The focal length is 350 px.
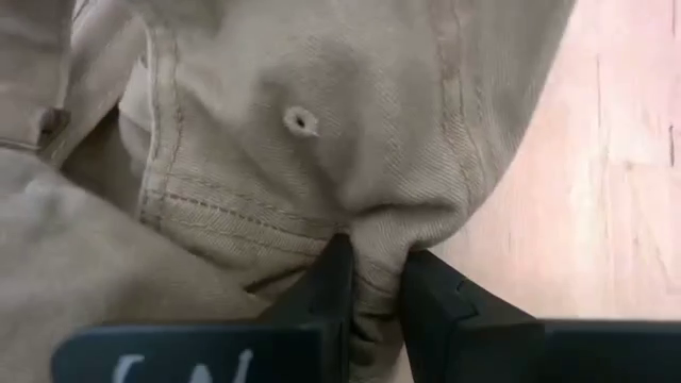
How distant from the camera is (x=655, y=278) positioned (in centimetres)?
8.3

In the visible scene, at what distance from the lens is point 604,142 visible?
0.284 feet

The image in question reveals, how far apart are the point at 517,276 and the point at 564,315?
0.048 feet

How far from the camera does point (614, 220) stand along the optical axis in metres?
0.085

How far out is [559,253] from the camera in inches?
3.33

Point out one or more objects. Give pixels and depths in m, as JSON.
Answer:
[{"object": "dark bar", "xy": [202, 356], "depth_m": 0.035}]

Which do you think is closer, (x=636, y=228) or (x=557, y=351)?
(x=557, y=351)

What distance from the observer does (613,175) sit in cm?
8.6

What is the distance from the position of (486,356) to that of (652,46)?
9.5 centimetres

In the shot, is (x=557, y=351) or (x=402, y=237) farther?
(x=402, y=237)

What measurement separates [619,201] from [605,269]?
17 millimetres

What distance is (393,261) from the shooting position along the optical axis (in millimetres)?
85

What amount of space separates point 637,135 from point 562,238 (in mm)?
33

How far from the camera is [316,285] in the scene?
0.072 meters

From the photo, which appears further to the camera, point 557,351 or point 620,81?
point 620,81

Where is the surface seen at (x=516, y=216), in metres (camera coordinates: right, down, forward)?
(0.043, 0.005, 0.085)

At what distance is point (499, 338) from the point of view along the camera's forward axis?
0.150 ft

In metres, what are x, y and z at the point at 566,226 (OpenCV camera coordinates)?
(0.056, 0.008, 0.085)
